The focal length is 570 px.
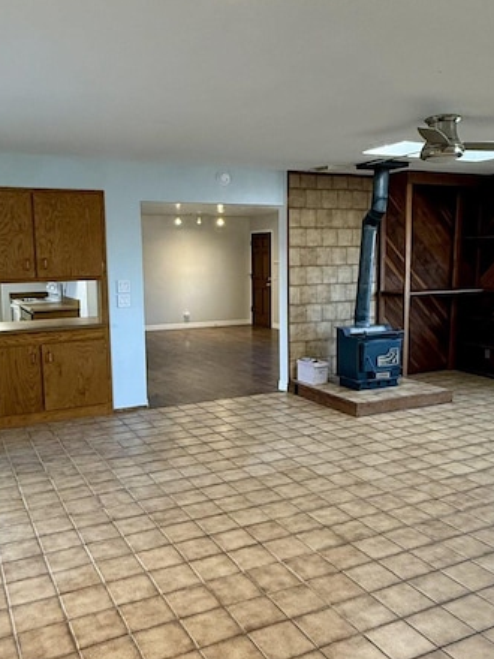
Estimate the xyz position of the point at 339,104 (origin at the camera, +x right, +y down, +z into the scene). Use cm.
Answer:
(57, -140, 356)

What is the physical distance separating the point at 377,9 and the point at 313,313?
4641mm

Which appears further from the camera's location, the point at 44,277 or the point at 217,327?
the point at 217,327

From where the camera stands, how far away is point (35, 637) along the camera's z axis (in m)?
2.29

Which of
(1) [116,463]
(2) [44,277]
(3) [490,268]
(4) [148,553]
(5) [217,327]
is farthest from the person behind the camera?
(5) [217,327]

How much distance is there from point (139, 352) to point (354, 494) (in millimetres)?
2887

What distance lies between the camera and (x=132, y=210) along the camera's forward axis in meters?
5.58

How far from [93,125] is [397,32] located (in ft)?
7.54

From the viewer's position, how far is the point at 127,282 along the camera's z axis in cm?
566

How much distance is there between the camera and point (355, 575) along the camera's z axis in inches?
109

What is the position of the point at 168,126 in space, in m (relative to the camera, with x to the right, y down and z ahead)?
(-0.57, -1.44, 4.02)

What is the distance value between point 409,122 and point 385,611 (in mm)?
3243

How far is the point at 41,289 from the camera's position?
737 centimetres

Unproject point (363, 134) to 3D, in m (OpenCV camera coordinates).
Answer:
(0.91, -1.54, 4.51)

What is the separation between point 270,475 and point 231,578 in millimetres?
1347

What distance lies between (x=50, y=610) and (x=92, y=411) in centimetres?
318

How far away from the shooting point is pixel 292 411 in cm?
578

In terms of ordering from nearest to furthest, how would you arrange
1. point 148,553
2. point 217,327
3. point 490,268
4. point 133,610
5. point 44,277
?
1. point 133,610
2. point 148,553
3. point 44,277
4. point 490,268
5. point 217,327

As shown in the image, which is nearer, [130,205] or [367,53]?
[367,53]

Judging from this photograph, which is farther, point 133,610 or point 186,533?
point 186,533

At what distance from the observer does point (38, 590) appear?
2.61m

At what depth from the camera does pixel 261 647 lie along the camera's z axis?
2.25m

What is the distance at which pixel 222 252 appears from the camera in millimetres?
11562
